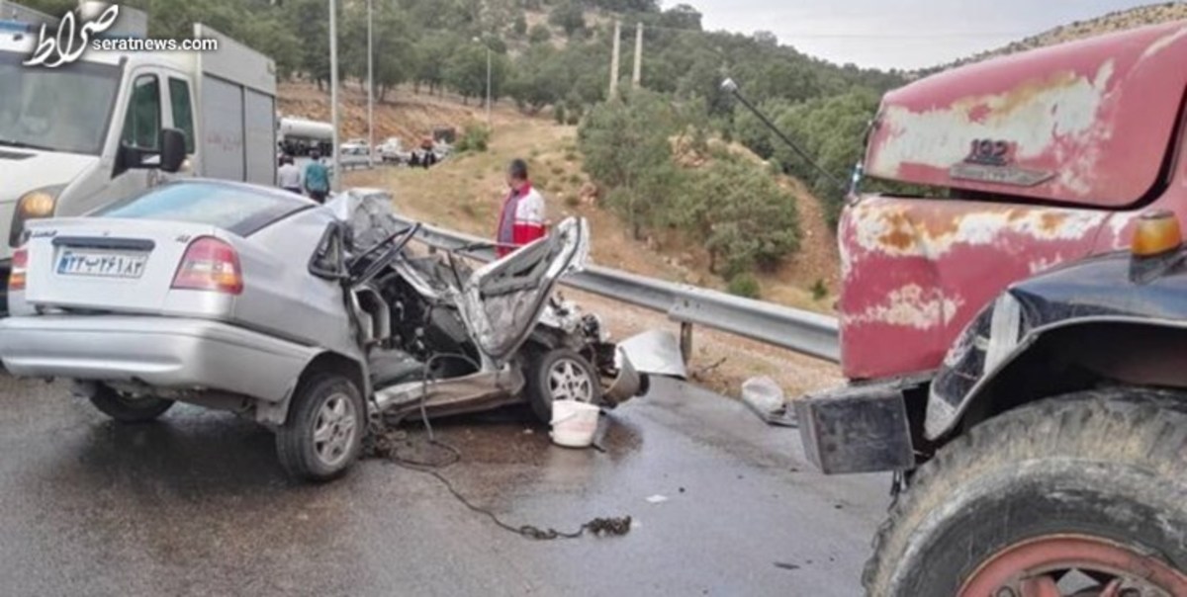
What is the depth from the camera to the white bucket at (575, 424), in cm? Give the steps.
Opposite edges: (549, 423), (599, 423)
Actual span across the line of sight ≈ 30.4 cm
Apparent span = 599 - 549 = 50 px
Focal length ≈ 1040 px
Depth = focal length × actual span / apparent span = 1040 × 30.4 / 50 = 632.3 cm
